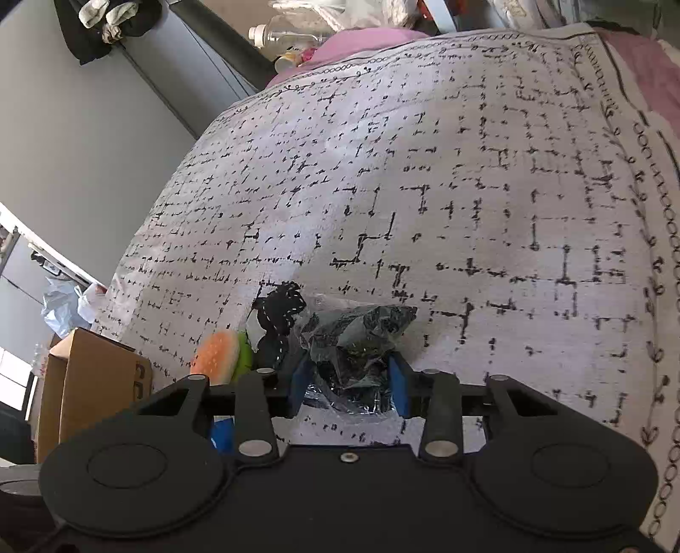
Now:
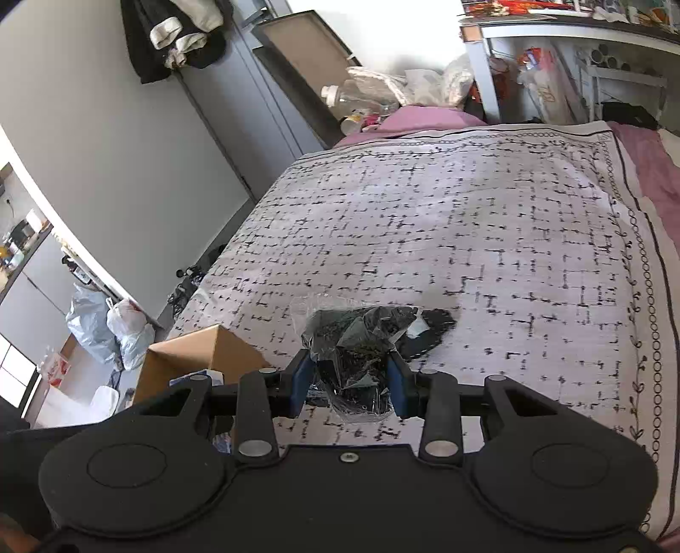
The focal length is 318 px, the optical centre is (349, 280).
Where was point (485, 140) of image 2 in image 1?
[425, 49]
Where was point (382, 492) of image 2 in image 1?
on the gripper
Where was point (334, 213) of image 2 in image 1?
[238, 165]
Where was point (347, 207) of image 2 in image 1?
[252, 155]
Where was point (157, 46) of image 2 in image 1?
[87, 24]
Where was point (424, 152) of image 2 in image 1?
[350, 75]
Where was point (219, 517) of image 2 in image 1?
on the gripper
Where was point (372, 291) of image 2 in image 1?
[248, 265]
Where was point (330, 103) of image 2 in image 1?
[259, 44]
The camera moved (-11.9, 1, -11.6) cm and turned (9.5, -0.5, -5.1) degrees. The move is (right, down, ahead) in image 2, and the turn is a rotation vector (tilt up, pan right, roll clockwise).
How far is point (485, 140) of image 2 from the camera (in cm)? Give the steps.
Same point in image 1: (425, 49)
Lens distortion: too large to triangulate
Depth by eye ≈ 51.8 cm
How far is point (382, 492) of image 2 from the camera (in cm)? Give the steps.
Same point in image 1: it moves with the camera, so can't triangulate
Depth by eye ≈ 4.5 cm
